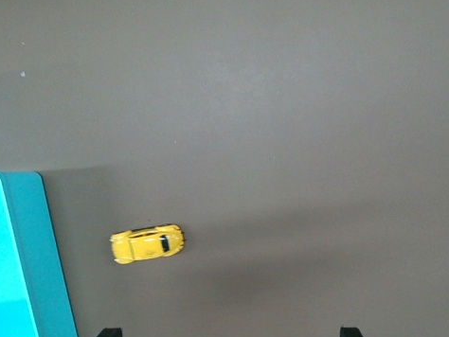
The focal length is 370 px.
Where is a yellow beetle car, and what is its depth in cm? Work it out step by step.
Location: (161, 240)
Opposite edges: (112, 249), (183, 237)
Span in the image = sqrt((183 - 112)**2 + (249 - 237)**2) = 72 px
Physical span ~ 10.2 cm
Depth = focal length * physical span / span in the image = 370 * 10.2 / 72 = 52.4 cm
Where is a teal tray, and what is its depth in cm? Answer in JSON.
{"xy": [11, 321], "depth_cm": 58.3}
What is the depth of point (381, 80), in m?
0.527
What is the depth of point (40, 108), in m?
0.532
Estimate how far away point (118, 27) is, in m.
0.515
